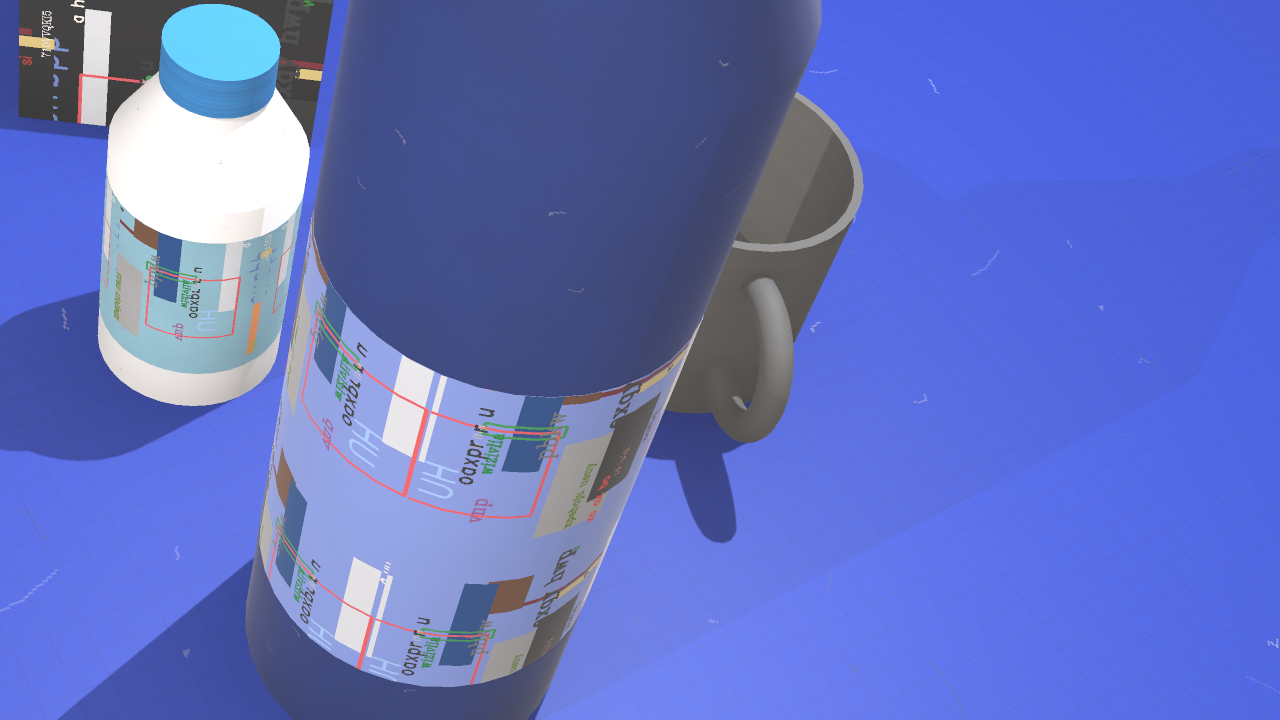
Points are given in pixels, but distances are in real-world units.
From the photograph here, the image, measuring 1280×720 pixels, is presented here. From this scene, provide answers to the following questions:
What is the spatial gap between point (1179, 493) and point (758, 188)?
0.18 m

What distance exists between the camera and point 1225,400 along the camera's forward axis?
0.66 m

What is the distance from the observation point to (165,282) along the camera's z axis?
50.6 cm

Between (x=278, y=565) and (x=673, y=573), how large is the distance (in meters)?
0.14

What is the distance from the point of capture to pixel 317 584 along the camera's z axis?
442 mm

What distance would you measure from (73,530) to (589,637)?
0.480 feet

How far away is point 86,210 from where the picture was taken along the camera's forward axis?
58.4 cm

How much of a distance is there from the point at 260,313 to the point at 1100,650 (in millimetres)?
275

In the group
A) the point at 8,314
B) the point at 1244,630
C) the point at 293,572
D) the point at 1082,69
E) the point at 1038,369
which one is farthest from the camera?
the point at 1082,69

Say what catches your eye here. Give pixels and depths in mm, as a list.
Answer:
- bottle [201, 213]: 485 mm

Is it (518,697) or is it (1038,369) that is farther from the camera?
(1038,369)

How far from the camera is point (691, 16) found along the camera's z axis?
1.035 ft

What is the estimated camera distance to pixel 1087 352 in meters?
0.66

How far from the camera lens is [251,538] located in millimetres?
520

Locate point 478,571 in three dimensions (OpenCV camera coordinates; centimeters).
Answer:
(-3.7, 4.8, 42.1)

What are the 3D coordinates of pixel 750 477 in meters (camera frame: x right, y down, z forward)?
(0.035, 0.037, 0.581)

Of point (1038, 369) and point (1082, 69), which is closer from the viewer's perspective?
point (1038, 369)

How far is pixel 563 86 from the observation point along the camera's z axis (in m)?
0.32
